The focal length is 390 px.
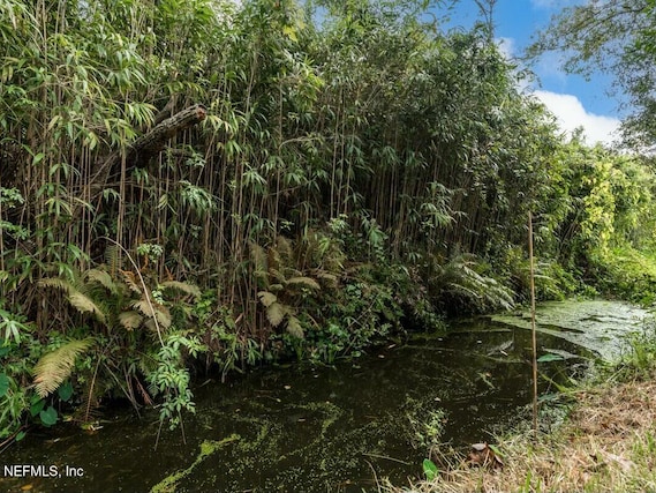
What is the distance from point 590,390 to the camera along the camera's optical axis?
7.33 ft

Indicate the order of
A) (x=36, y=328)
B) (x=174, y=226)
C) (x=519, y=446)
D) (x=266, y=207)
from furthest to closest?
(x=266, y=207)
(x=174, y=226)
(x=36, y=328)
(x=519, y=446)

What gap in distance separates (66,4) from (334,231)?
2.35 meters

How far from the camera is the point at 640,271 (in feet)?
23.9

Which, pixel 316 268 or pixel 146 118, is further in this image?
pixel 316 268

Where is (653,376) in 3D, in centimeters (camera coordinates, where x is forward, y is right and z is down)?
(217, 180, 72)

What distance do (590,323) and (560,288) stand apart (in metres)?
2.16

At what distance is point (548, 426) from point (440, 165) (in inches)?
114

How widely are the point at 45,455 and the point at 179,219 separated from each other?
1.51m

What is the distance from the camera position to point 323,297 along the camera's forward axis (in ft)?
11.2

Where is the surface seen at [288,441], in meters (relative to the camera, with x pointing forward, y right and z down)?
(2.04, -0.21, 1.03)

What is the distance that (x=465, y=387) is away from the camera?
2740mm

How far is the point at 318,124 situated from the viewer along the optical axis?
3.46 metres

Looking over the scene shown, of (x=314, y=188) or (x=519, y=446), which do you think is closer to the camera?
(x=519, y=446)

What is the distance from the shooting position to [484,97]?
3.94 m

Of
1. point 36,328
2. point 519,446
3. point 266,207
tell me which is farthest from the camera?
point 266,207

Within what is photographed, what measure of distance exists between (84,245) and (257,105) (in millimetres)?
1491

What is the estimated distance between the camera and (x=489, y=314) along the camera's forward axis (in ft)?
15.9

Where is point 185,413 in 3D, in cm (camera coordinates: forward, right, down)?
(228, -84, 98)

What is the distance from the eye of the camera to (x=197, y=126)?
2.72 meters

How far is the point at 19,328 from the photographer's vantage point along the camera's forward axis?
197cm

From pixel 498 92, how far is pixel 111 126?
3912 millimetres

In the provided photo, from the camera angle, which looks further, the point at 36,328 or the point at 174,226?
the point at 174,226
